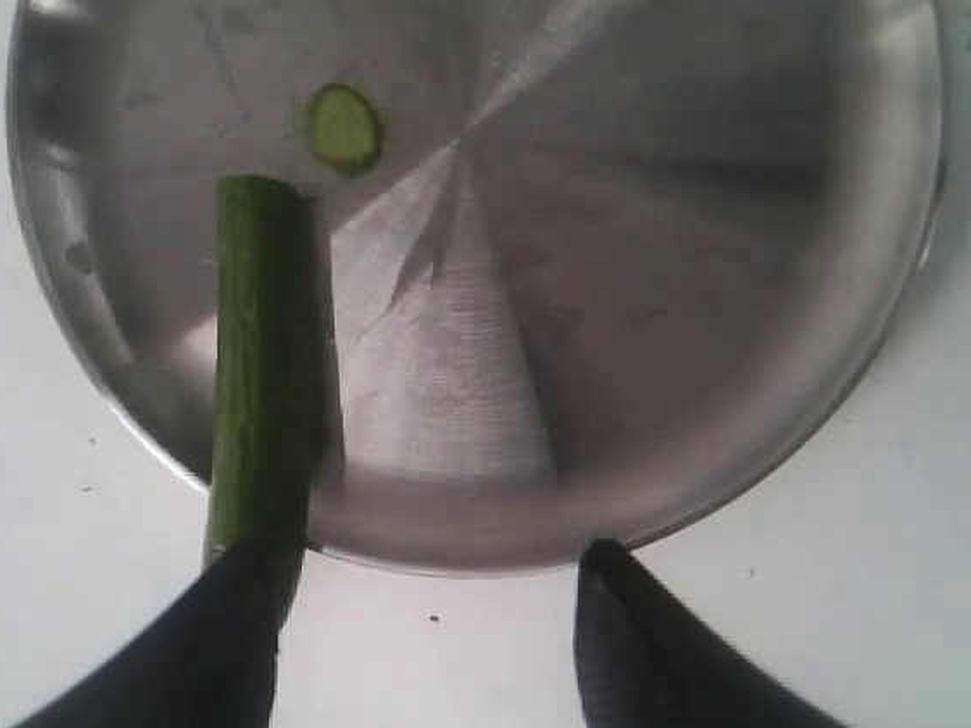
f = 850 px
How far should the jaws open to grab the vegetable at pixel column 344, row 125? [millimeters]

I'd put it at 21 mm.

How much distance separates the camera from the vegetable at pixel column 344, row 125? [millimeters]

Around 254 mm.

